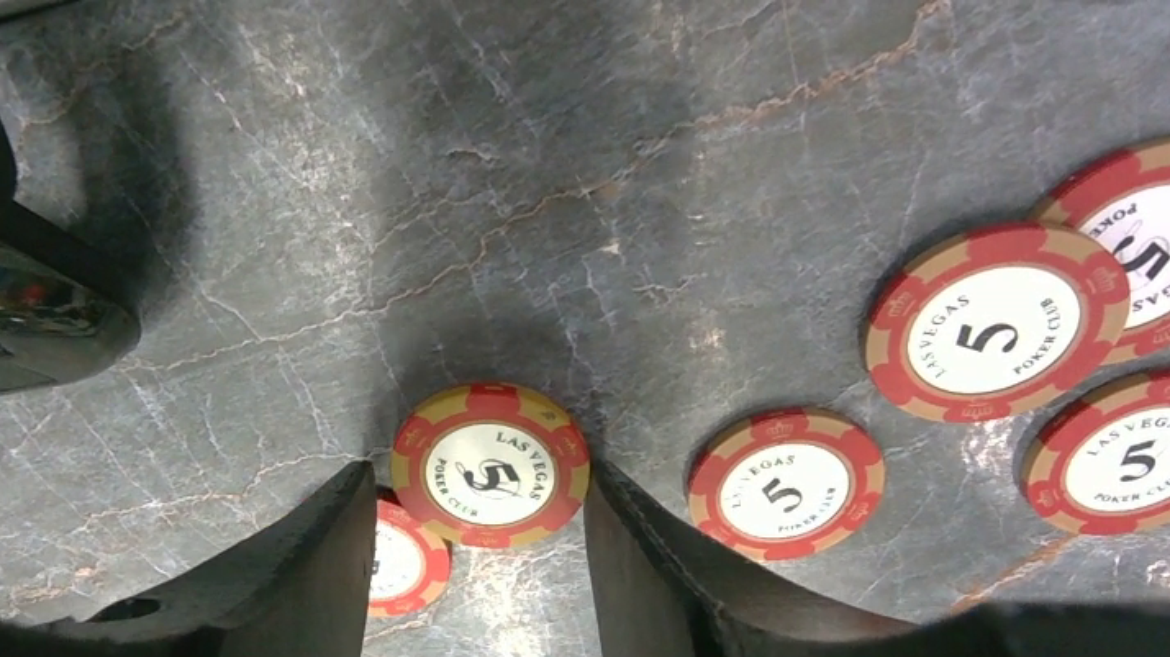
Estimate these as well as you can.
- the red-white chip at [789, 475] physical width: 0.04 m.
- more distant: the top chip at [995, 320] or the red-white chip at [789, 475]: The red-white chip.
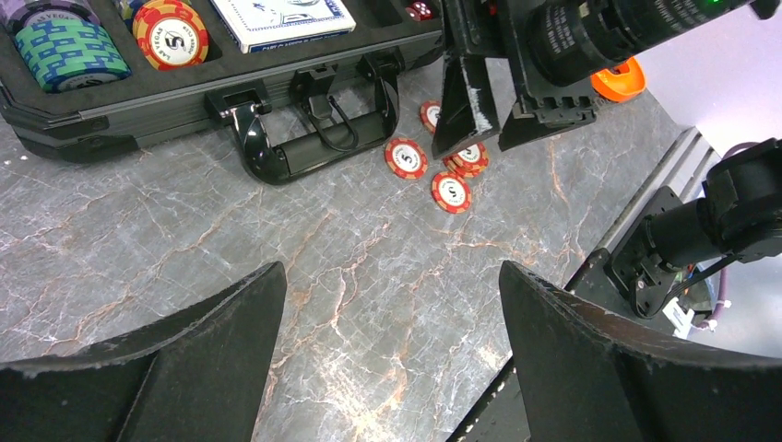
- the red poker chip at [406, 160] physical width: 0.04 m.
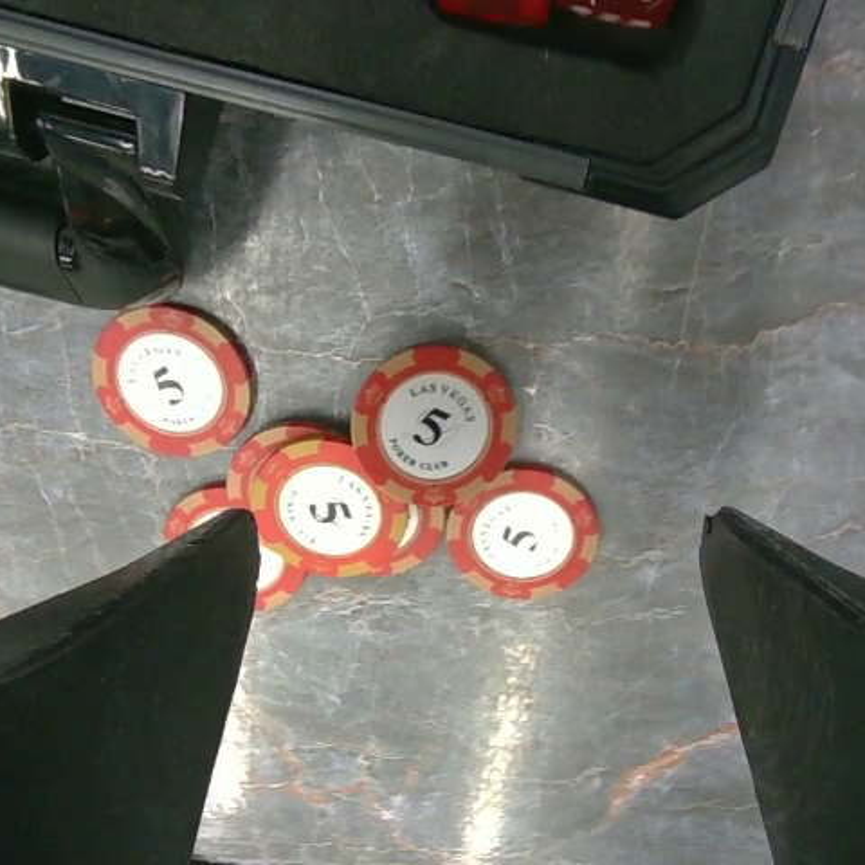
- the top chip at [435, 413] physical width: 0.04 m.
